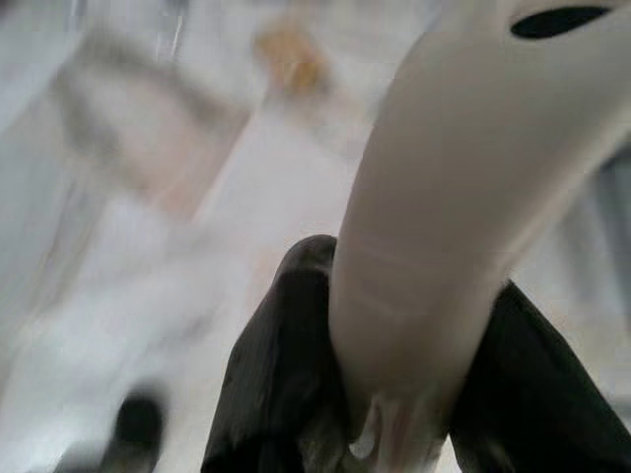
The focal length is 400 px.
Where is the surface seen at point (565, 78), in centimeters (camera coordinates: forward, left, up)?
(6.8, -4.3, 2.6)

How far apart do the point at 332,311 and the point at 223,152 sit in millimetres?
679

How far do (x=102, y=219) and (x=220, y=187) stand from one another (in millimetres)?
193

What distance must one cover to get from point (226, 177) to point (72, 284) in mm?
292

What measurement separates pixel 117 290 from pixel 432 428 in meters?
0.654

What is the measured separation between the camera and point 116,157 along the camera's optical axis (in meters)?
0.655

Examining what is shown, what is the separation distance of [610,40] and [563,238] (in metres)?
0.925

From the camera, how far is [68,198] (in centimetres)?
62.9

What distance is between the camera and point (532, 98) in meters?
0.070

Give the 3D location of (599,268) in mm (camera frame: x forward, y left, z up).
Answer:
(852, -604, -82)

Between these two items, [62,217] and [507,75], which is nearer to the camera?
[507,75]

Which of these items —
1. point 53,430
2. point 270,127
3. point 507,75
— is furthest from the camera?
point 270,127

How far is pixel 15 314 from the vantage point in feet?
1.929

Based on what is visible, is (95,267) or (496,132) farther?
(95,267)

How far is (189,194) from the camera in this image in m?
0.674

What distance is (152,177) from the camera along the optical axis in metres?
0.663

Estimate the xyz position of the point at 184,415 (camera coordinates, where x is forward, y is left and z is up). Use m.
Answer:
(0.615, 0.205, -0.287)

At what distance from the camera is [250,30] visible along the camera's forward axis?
31.23 inches

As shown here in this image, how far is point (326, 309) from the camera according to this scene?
0.200 ft

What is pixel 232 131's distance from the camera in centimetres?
71.9

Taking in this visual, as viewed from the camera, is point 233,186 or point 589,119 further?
point 233,186

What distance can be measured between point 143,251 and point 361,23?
0.633 metres

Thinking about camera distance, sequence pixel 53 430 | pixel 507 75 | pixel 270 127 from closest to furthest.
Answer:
pixel 507 75 → pixel 53 430 → pixel 270 127
